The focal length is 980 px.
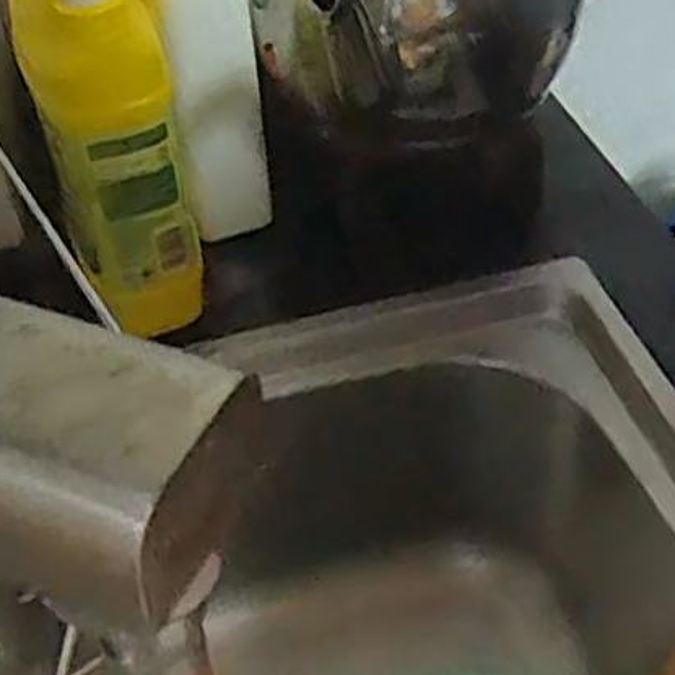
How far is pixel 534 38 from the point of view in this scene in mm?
552

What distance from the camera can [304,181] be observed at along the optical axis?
607 mm

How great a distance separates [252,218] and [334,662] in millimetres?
293

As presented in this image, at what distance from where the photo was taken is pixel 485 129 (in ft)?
1.92

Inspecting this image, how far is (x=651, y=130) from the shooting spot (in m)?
0.93

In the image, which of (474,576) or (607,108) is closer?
(474,576)

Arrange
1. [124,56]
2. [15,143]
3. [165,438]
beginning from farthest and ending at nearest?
[15,143] > [124,56] > [165,438]

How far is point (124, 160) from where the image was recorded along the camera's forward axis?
0.48 metres

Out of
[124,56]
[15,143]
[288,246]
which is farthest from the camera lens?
[288,246]

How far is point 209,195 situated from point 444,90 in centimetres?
15.6

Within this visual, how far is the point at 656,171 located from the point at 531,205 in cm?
38.8

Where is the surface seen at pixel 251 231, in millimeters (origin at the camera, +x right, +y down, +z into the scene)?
(-55, -68, 627)

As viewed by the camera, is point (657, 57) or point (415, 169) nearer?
point (415, 169)

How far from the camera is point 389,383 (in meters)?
0.57

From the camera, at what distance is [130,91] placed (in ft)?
1.48

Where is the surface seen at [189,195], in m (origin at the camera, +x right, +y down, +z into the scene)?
(-0.090, -0.086, 0.590)

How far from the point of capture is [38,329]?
0.12 m

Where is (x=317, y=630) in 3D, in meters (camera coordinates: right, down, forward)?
(-0.013, 0.187, 0.654)

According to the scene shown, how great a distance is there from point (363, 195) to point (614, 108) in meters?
0.40

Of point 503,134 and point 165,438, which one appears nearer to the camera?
point 165,438

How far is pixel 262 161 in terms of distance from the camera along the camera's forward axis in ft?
1.97

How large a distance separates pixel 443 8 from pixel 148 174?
194mm

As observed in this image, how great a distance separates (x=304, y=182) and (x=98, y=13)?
0.21 m
